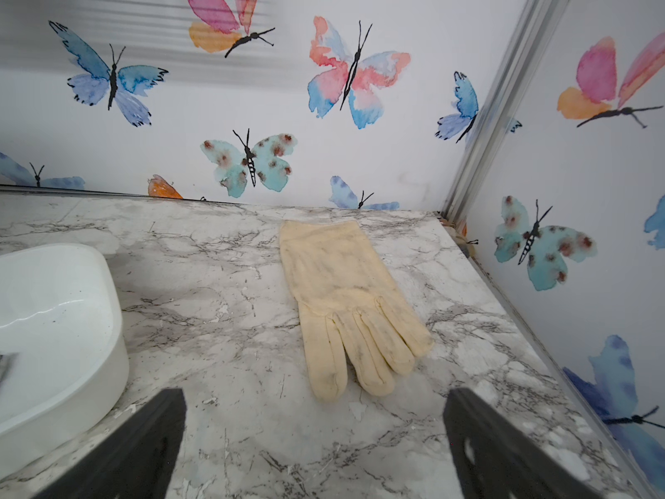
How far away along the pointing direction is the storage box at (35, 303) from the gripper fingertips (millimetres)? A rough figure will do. 157 mm
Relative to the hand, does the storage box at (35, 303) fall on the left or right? left
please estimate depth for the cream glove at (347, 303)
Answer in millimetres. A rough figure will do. 317 mm
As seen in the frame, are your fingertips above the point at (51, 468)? yes
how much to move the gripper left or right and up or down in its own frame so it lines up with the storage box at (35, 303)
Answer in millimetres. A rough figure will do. 268 mm to the left / 79 mm down
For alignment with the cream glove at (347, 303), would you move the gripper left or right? right
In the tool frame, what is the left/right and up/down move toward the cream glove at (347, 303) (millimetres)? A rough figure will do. 43 mm to the right / 106 mm down
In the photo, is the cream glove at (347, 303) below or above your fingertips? above
